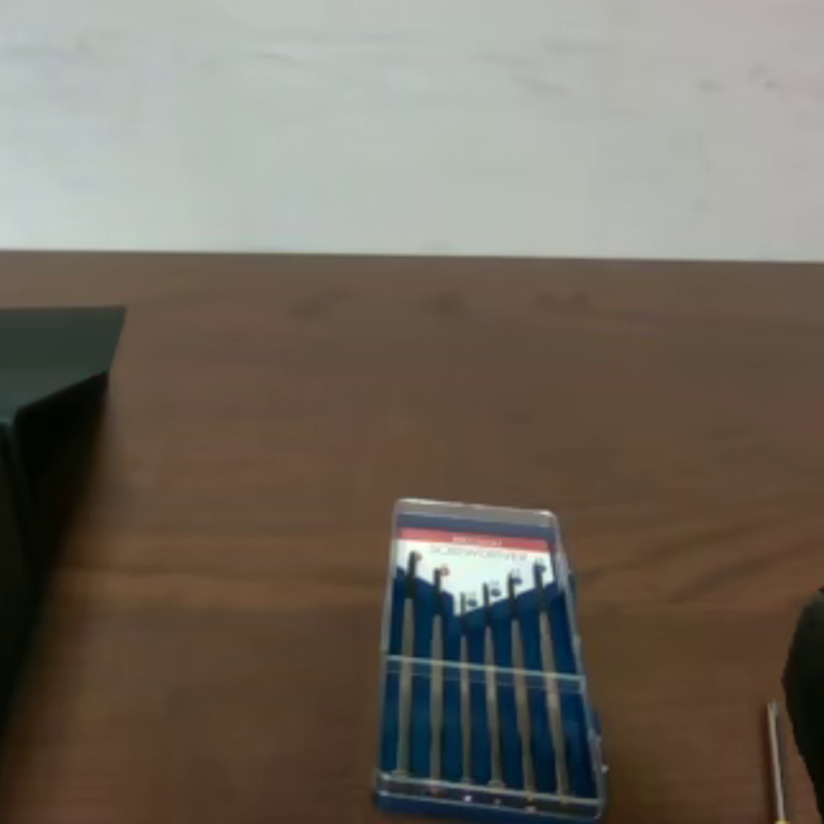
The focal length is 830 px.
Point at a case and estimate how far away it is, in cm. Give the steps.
Location: (492, 730)
Edge pixels: (381, 656), (583, 667)
Apparent size = sqrt((583 - 381)^2 + (667 - 656)^2) = 202 px
Physical size: about 7.0 cm
Depth = focal length * physical size / apparent size = 830 * 7.0 / 202 = 28.8 cm
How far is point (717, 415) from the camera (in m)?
0.447
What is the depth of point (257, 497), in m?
0.382
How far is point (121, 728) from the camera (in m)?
0.277
